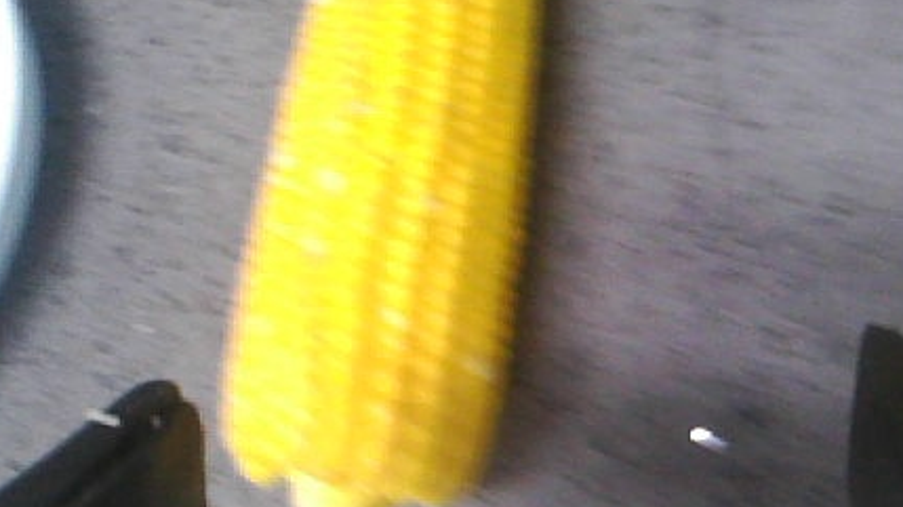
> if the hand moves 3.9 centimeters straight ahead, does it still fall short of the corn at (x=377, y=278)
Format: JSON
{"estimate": true}
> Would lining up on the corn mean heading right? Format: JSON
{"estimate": false}
